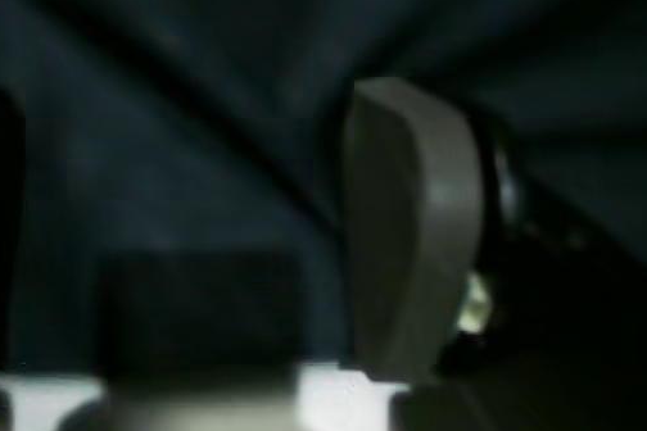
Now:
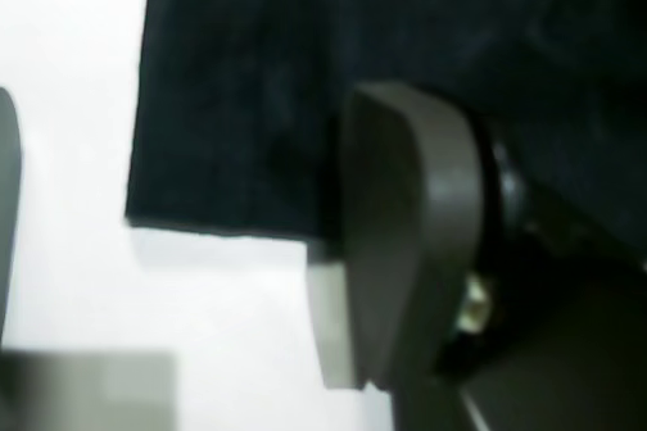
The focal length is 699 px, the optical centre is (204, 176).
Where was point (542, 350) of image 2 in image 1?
on the gripper
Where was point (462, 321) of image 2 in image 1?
on the gripper
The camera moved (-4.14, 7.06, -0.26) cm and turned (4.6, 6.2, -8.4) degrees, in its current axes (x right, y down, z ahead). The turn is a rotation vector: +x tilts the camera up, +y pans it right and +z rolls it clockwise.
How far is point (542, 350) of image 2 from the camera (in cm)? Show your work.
Match in image 1: it moves with the camera, so can't triangulate
Estimated depth ≈ 7.5 cm
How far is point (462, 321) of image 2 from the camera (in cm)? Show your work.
Match in image 1: it moves with the camera, so can't triangulate
Estimated depth ≈ 8.0 cm
